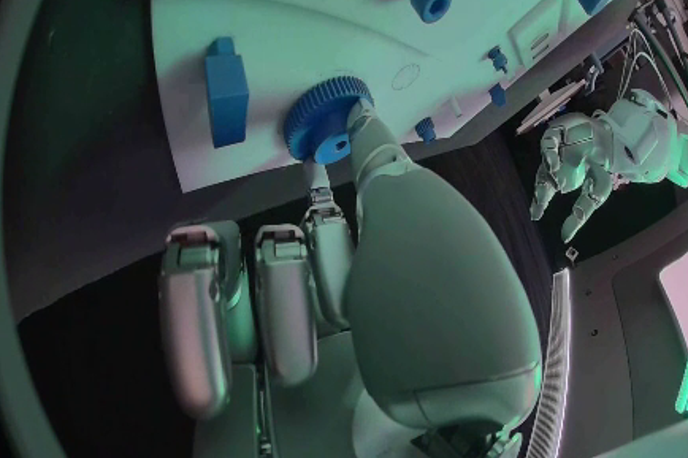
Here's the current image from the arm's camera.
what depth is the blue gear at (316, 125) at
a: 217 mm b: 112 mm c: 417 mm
b

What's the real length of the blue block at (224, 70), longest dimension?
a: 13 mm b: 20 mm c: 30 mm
c

